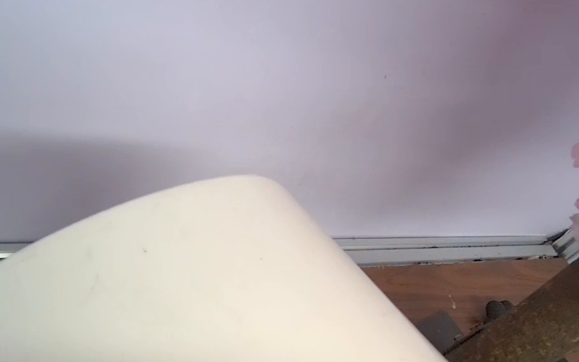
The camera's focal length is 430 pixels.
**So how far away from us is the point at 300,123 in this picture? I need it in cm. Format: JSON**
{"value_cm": 38.8}

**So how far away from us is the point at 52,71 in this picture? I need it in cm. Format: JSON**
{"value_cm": 28.4}

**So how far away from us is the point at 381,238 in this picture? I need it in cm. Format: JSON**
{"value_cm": 56.1}

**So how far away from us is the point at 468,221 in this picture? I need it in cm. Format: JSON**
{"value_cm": 61.3}

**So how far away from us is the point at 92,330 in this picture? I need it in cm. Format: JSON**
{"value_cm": 10.9}

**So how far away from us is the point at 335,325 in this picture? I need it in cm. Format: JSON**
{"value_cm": 13.8}

